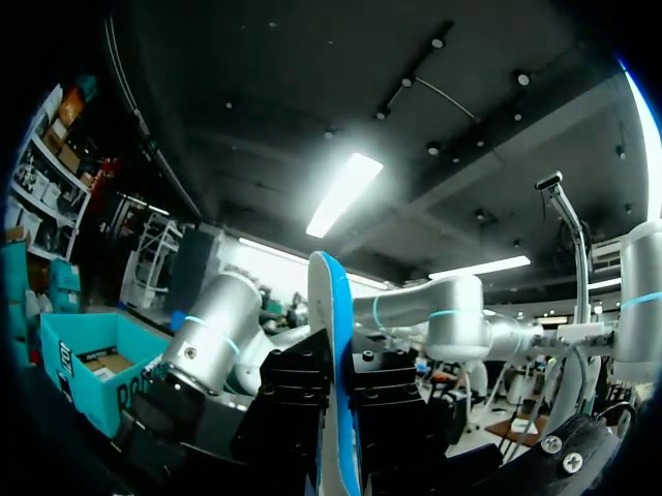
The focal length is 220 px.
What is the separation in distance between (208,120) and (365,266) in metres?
3.91

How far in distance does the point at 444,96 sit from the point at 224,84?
2.03 metres

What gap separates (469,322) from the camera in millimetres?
368

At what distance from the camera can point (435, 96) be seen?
1245 mm

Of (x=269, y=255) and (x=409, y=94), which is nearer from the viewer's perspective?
(x=409, y=94)

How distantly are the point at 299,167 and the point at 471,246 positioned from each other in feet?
9.21

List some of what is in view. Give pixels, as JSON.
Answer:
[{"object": "insole", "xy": [329, 311]}]

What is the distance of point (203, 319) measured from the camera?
24.6 cm

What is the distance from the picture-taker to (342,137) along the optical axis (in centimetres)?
197.9

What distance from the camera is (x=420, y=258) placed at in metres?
3.96

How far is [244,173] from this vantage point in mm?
2797

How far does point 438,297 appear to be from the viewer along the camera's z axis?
1.351 ft

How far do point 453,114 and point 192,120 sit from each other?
291.0 cm

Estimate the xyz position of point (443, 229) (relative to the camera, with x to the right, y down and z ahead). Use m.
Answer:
(1.503, -0.346, 2.844)

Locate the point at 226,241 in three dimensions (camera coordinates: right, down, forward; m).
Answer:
(-2.579, -0.300, 4.599)

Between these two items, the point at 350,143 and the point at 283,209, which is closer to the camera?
the point at 350,143

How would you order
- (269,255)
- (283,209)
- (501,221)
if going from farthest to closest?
(269,255) → (283,209) → (501,221)

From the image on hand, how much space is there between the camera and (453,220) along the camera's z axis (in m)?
2.63
